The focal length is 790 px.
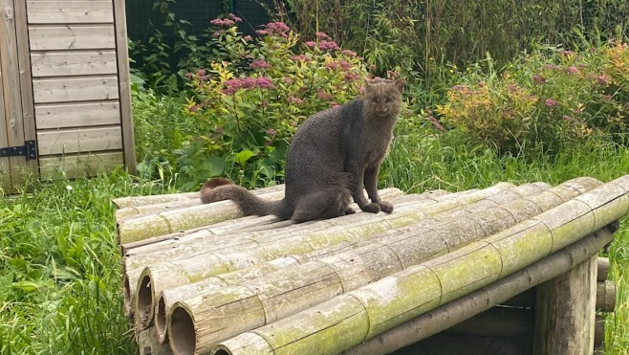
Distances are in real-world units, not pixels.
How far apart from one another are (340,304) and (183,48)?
24.0 ft

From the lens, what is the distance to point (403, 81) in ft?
14.4

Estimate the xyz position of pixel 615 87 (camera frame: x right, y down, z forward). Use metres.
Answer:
(2.78, -0.83, 7.28)

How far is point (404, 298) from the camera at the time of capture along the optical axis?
285cm

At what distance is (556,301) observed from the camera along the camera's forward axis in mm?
3908

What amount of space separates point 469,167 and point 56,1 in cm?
353

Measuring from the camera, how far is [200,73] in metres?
6.44

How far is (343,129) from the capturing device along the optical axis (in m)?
4.29

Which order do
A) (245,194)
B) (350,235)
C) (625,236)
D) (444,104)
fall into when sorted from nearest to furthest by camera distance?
1. (350,235)
2. (245,194)
3. (625,236)
4. (444,104)

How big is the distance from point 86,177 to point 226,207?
2.30 meters

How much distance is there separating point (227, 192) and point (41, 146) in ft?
8.27

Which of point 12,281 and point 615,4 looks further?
point 615,4

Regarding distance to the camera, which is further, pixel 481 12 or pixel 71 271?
pixel 481 12

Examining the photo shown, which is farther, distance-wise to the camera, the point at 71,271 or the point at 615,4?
the point at 615,4

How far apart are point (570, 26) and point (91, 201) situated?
662cm

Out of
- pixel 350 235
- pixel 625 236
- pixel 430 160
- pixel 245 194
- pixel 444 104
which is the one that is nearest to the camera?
pixel 350 235

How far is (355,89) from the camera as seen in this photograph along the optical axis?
6.34 metres

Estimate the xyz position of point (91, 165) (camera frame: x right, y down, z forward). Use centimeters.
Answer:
(-180, -10, 633)

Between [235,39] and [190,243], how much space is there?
3782mm

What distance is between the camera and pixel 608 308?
13.7 ft

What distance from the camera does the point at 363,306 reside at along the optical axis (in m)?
2.68

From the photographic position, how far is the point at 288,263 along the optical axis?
10.0 feet

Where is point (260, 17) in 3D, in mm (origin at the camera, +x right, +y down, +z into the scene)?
(-668, -1973, 9727)
